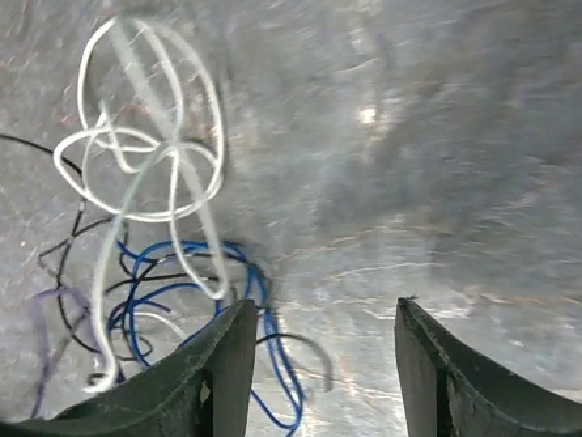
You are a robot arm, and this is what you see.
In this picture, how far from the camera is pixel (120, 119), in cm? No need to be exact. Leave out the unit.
18
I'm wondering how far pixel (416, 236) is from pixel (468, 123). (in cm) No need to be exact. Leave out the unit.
4
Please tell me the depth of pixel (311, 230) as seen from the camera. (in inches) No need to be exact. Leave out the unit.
7
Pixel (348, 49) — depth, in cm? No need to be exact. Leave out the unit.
13
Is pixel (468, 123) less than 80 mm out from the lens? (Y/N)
N.
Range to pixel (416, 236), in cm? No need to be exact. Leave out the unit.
15
